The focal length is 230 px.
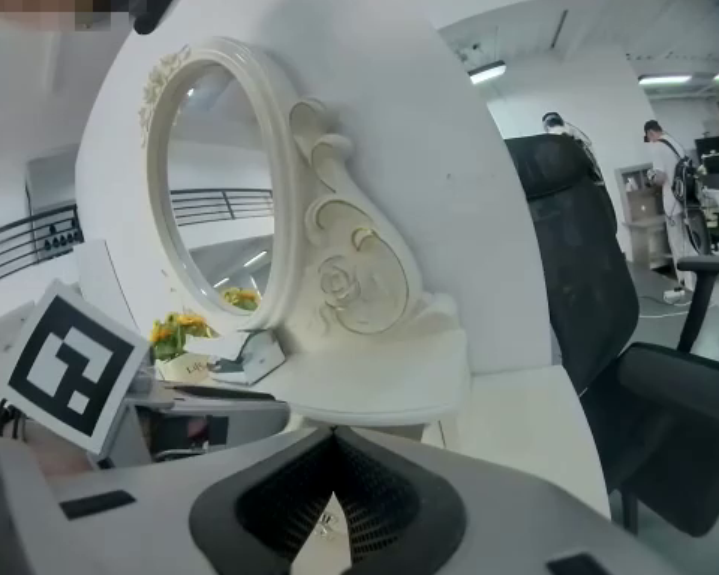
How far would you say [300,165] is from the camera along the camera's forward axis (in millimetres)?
267

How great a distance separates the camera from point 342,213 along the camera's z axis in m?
0.27

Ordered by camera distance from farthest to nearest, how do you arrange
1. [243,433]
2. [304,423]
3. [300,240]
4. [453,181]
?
1. [300,240]
2. [453,181]
3. [304,423]
4. [243,433]

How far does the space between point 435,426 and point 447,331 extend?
0.383 feet

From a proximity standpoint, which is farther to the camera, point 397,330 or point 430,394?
point 397,330

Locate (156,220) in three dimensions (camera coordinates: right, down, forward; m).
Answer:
(-0.544, -0.202, 0.474)

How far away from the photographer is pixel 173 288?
1.711ft

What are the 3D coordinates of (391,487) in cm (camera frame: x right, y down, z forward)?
(1.3, 6.6, 5.8)

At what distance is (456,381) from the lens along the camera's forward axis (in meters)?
0.17

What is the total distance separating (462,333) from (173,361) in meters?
0.58

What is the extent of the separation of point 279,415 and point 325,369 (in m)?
0.14

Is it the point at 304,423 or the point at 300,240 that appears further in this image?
the point at 300,240

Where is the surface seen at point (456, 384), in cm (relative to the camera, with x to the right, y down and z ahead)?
(8.1, 7.7, 17.0)

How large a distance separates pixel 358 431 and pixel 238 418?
86mm

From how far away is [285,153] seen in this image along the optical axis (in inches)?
10.40

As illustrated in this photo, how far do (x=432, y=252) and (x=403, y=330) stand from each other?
10.2 centimetres

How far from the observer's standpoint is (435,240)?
27.3 cm

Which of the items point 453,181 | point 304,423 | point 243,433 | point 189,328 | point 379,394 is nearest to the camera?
point 243,433

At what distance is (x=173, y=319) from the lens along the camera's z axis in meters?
0.45

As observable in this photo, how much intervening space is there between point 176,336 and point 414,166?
58.8cm

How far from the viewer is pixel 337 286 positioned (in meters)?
0.28

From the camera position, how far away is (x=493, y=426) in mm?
210

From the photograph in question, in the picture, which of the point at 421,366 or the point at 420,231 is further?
the point at 420,231
